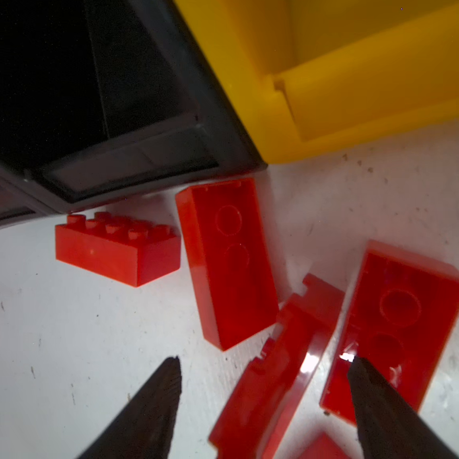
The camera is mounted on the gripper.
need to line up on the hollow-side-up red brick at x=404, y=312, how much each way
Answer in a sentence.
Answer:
Slide 5 cm to the right and 2 cm up.
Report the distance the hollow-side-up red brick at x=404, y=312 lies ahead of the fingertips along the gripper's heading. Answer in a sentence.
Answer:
It's 1 cm.
